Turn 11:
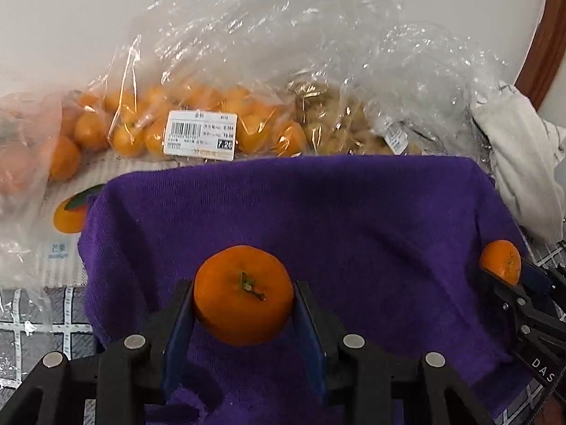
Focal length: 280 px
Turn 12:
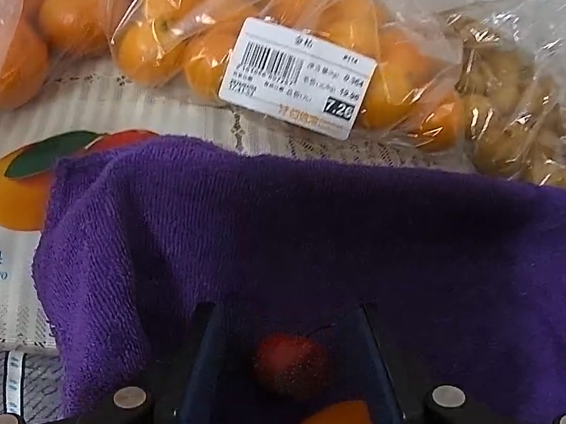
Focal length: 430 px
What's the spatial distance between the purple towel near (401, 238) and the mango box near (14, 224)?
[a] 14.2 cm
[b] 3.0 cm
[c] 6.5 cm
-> [a] 14.2 cm
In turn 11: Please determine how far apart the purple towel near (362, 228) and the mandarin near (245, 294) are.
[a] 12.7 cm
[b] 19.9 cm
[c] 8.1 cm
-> [a] 12.7 cm
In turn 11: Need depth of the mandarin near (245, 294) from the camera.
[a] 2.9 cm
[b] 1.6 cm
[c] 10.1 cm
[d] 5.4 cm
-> [c] 10.1 cm
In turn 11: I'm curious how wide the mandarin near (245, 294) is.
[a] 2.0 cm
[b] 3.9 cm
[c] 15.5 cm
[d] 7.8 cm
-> [b] 3.9 cm
